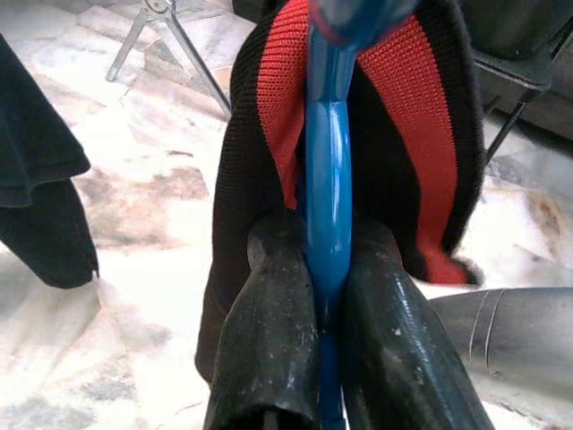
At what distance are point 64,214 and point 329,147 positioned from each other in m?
0.575

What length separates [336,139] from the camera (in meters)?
0.071

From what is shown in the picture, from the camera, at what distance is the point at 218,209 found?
0.352 ft

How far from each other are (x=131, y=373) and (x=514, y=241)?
1066mm

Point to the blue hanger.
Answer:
[327,206]

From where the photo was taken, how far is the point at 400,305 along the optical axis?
0.060 meters

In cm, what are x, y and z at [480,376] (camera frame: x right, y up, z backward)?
(15.5, -12.9, -29.2)

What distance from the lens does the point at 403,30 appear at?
7.4 cm

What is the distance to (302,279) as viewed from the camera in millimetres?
67

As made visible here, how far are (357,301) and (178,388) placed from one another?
2.515ft

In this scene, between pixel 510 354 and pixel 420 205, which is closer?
pixel 420 205

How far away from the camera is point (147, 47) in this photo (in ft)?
4.138

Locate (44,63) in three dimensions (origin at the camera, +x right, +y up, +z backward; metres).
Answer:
(-0.773, 0.487, -1.141)

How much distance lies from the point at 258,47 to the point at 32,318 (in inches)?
34.78

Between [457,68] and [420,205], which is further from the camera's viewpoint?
[420,205]

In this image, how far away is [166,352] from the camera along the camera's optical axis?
751mm

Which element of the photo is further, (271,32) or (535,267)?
(535,267)

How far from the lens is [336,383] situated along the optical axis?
72 millimetres
